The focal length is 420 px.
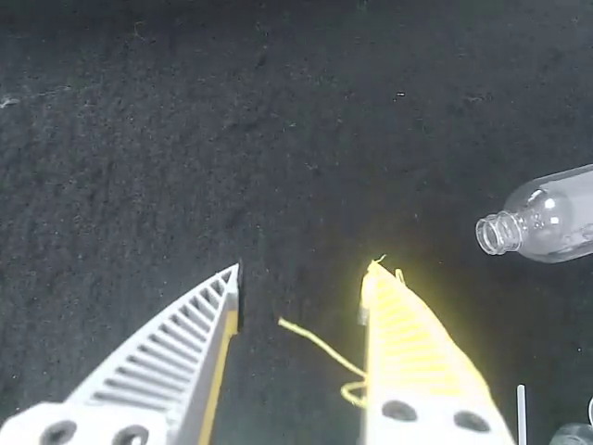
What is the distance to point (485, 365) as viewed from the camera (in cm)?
20.4

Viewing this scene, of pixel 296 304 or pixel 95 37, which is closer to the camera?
pixel 296 304

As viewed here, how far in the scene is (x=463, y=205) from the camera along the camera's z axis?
0.235 m

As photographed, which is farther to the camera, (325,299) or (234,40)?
(234,40)

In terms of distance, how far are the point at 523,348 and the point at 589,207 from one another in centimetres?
7.5

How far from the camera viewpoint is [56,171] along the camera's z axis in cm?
24.7

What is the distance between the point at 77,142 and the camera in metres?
0.253

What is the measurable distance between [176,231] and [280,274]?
0.062 meters

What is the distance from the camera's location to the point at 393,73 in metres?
0.268

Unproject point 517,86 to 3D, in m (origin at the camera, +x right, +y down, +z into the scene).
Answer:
(0.146, -0.083, 0.264)

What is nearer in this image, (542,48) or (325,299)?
(325,299)

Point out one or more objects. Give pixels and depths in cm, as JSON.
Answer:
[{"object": "table", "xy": [186, 139], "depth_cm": 25.3}]

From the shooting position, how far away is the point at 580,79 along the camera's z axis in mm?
267

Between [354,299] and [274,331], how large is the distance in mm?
44

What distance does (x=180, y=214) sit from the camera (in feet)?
0.771

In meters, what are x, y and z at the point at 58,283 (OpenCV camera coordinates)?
(-0.118, 0.034, 0.222)

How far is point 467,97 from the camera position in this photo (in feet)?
0.858

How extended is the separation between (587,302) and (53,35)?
1.185ft
